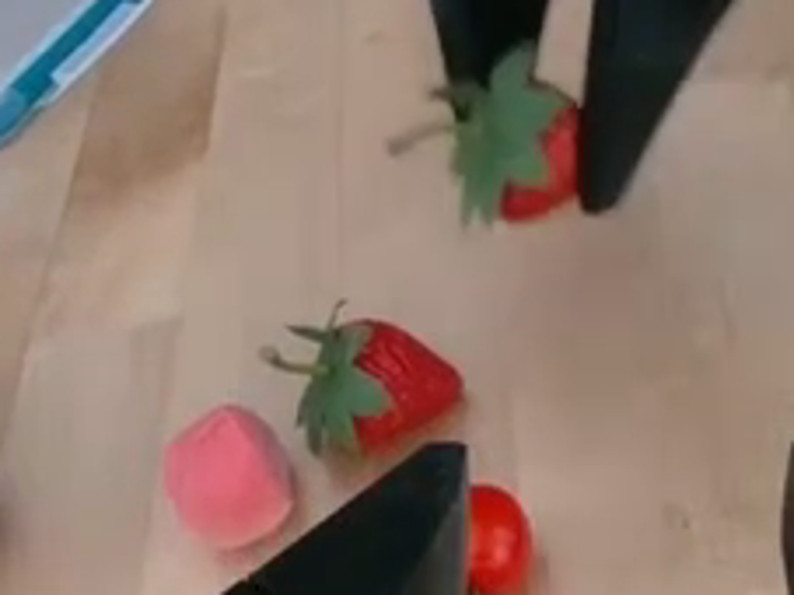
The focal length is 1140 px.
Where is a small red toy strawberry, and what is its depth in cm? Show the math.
Position in the image: (515, 127)
Endpoints: (453, 85), (545, 213)
Apparent span = √((545 − 453)² + (213 − 85)²) = 158 px
True span ≈ 3.5 cm
Distance = focal length × true span ÷ apparent span = 1140 × 3.5 ÷ 158 = 25.3 cm
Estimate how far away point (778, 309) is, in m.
0.29
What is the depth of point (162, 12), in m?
0.43
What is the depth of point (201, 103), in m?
0.39
